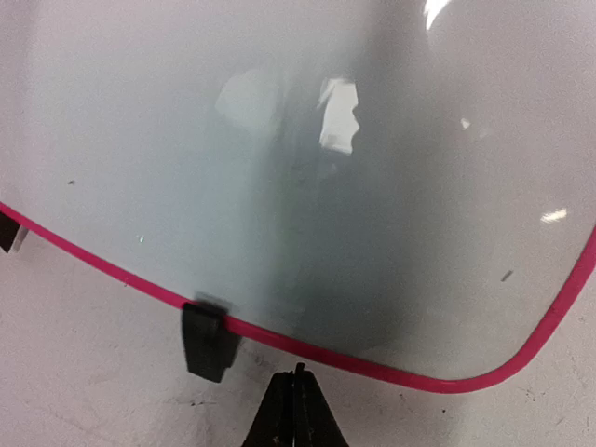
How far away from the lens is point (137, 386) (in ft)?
0.380

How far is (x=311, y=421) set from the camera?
2.64 inches

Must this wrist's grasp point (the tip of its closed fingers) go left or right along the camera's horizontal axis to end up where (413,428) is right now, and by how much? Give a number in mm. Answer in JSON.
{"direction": "right", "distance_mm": 45}

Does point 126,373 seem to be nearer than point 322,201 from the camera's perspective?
No

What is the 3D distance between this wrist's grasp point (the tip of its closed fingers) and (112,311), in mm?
96

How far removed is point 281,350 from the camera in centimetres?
12.0

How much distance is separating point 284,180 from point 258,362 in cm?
7.3

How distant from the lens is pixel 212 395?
11.4 centimetres

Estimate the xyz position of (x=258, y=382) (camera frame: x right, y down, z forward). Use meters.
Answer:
(-0.013, 0.062, 0.115)

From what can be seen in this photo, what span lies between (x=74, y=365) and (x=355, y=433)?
131mm

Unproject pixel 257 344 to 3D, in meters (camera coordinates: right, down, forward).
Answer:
(-0.014, 0.048, 0.123)

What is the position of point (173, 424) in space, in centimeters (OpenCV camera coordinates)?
(-4.8, 8.2, 10.8)

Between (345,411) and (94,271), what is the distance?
13.6cm

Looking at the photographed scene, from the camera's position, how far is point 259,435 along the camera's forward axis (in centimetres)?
6.1

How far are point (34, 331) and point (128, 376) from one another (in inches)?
2.71

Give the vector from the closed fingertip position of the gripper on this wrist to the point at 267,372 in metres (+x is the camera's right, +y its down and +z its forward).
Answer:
(-0.012, 0.007, 0.023)

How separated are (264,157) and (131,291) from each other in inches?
3.75

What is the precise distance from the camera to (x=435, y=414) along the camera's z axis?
102 mm

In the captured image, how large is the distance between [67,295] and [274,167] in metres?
0.133

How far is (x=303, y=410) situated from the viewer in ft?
0.233

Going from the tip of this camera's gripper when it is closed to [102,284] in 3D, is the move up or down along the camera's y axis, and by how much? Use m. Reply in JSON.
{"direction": "up", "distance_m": 0.021}

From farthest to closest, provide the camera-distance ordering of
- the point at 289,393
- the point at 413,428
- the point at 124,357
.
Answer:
the point at 124,357, the point at 413,428, the point at 289,393

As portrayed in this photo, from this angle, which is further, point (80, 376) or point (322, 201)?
point (80, 376)

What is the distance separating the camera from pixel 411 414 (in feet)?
0.339

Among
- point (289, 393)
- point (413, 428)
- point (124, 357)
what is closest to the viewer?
point (289, 393)

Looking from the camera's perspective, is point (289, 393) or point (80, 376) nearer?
point (289, 393)

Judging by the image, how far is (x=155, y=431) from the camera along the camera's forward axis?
10.7 cm
